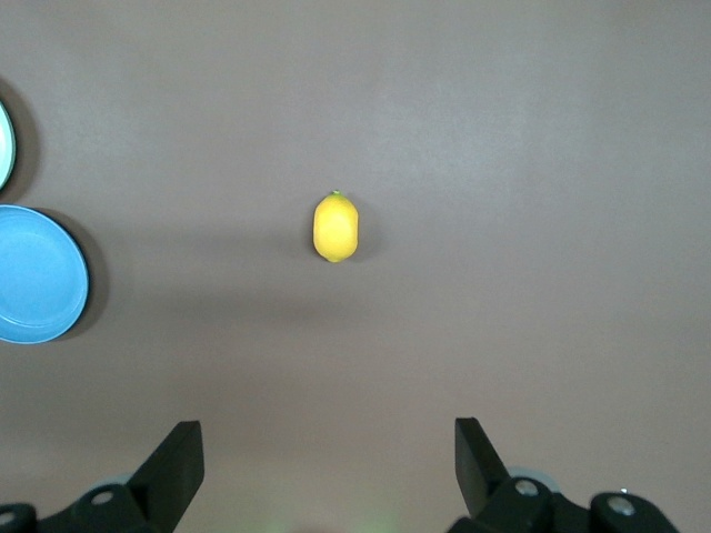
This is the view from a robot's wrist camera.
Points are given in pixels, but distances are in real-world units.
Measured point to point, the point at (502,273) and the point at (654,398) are 11.9 in apart.
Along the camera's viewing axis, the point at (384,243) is 23.4 in out.
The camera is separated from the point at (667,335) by 24.0 in.
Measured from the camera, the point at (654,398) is 24.7 in away.
